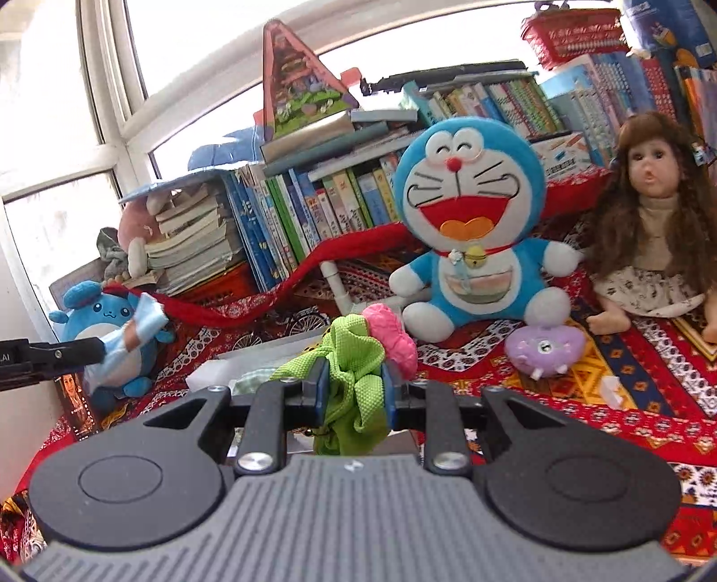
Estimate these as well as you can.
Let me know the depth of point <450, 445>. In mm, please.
About 62 mm from the camera.
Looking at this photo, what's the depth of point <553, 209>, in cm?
Looks like 39.7 cm.
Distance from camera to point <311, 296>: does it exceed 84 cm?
no
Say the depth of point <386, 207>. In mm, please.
I'd estimate 542 mm.
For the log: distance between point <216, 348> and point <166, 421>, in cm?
~55.9 cm
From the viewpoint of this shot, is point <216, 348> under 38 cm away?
no
